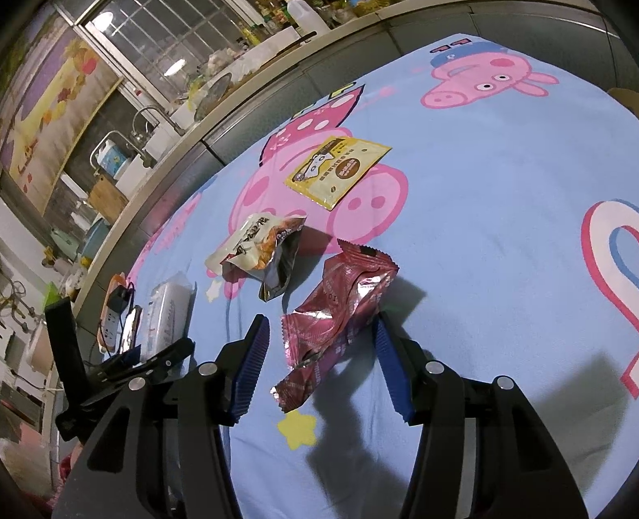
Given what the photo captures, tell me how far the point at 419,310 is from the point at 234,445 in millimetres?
151

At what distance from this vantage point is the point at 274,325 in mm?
168

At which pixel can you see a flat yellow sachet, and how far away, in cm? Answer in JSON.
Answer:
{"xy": [338, 171], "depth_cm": 21.1}

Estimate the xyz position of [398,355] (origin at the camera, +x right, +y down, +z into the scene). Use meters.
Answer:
(0.029, 0.035, 0.083)

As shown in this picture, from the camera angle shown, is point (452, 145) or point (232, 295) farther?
point (232, 295)

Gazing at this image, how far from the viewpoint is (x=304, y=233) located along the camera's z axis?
0.201 meters

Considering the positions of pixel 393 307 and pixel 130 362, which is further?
pixel 130 362

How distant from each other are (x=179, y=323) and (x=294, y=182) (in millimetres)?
196

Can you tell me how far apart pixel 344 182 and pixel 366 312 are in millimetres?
127

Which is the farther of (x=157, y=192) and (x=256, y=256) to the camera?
(x=157, y=192)

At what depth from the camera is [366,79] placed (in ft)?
1.142

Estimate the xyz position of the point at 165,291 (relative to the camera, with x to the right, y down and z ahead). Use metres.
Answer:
(-0.171, 0.035, 0.238)

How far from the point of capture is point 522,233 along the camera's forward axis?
3.94 inches

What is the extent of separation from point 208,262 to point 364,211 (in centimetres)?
19.1

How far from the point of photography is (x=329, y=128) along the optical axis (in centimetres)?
29.0

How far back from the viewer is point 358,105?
0.948ft

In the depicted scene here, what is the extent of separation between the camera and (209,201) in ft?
1.389

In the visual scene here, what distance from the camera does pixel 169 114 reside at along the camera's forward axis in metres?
0.975

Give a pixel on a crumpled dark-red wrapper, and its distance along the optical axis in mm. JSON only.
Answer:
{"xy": [338, 315], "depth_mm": 118}
